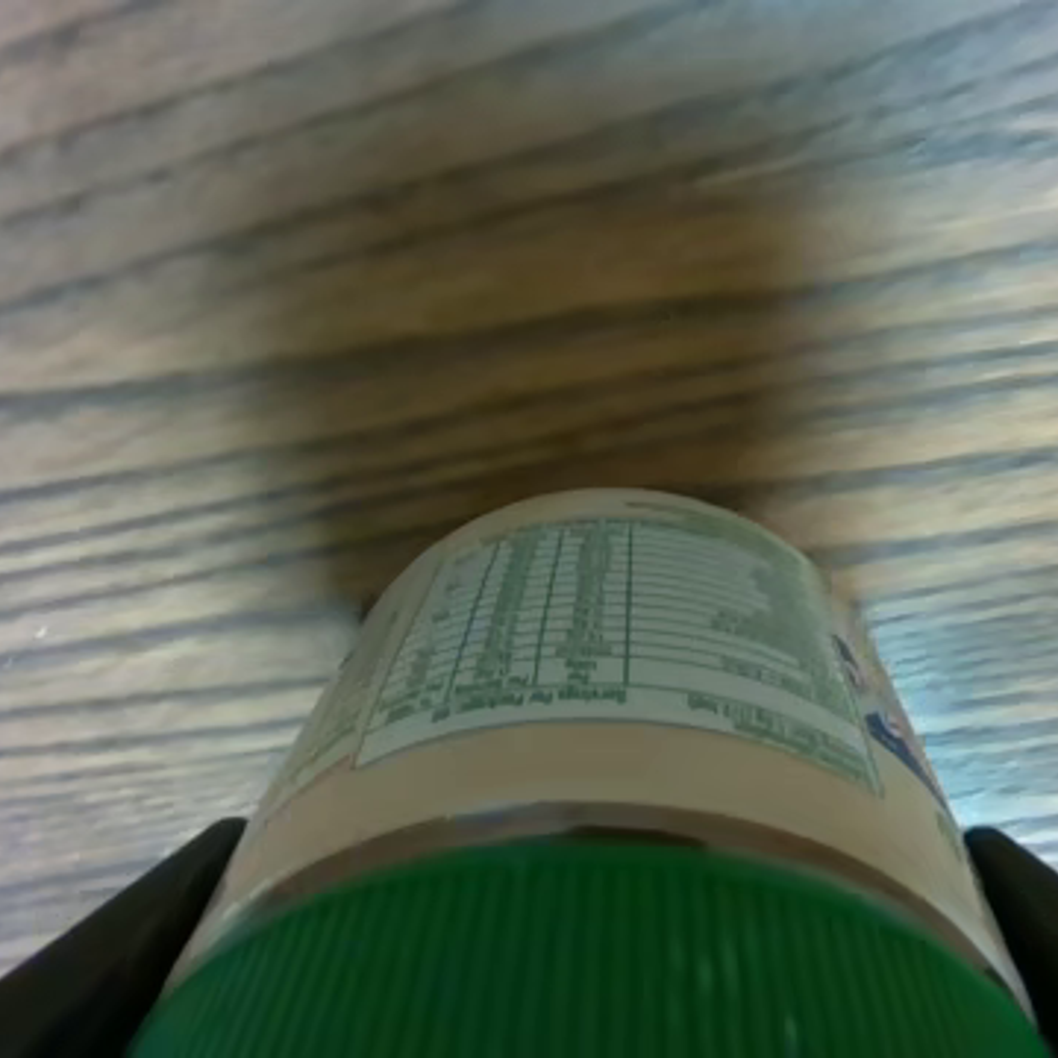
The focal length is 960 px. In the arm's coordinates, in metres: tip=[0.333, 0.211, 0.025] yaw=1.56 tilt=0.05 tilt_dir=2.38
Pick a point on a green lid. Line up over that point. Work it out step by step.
Green lid: pixel (601, 950)
Going straight down, the gripper lands at: (628, 700)
Error right in the image ≈ -0.003 m
Error up in the image ≈ 0.026 m (measured in the arm's xy plane; from this camera angle, the point appears below the landing spot)
Image right, in the arm's axes = (cos(yaw), sin(yaw)) = (cos(1.56), sin(1.56)) = (0.011, 1.000)
Image up, in the arm's axes = (-sin(yaw), cos(yaw)) = (-1.000, 0.011)
Move = error right × image right + error up × image up = -0.003 × (0.011, 1.000) + 0.026 × (-1.000, 0.011) = (-0.026, -0.003) m
New position = tip + move = (0.333, 0.211) + (-0.026, -0.003) = (0.307, 0.208) m
Length of the move = √((-0.026)² + (-0.003)²) = 0.026 m
Lined up before moving (within 0.02 m)? 0.026 ≥ 0.02, so no
